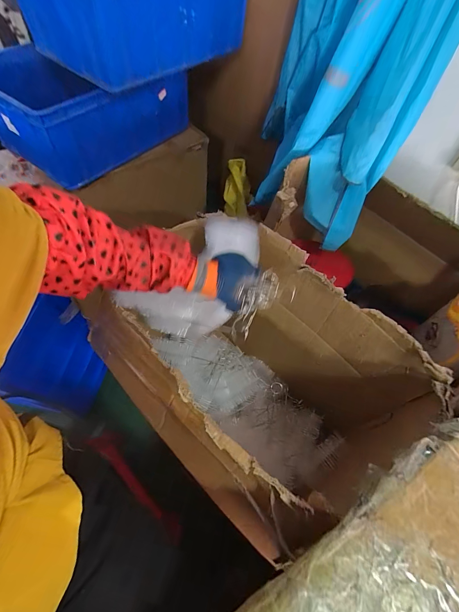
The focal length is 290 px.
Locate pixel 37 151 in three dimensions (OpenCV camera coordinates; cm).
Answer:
(-59.0, -47.5, 90.6)

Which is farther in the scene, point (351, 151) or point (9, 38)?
point (9, 38)

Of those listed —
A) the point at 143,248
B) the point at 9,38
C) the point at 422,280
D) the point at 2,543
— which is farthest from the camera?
the point at 9,38

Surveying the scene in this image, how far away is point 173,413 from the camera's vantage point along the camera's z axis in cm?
53.9

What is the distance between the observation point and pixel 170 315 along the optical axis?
0.548m

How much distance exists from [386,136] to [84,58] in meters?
0.855

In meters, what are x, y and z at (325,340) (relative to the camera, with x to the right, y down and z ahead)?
(0.243, 0.087, 0.736)

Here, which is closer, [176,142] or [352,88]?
[352,88]

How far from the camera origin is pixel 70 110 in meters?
0.817

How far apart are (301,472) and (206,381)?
342 millimetres

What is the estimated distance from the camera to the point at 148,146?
1074 millimetres

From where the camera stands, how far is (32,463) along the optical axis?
0.327 metres

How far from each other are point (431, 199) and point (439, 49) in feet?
1.247

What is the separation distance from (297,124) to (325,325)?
0.711 meters

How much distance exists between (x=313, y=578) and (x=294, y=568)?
2.0cm

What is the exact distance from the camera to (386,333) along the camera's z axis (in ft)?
1.847

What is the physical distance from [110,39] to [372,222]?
3.280 feet

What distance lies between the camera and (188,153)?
1189 millimetres

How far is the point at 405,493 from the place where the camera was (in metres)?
0.345

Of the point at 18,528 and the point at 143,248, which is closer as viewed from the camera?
the point at 18,528

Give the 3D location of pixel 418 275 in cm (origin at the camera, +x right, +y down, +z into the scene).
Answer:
(68.7, -11.0, 105.8)

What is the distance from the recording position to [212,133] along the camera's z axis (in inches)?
59.40

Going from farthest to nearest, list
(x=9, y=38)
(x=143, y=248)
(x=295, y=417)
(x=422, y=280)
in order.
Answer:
(x=9, y=38)
(x=422, y=280)
(x=295, y=417)
(x=143, y=248)
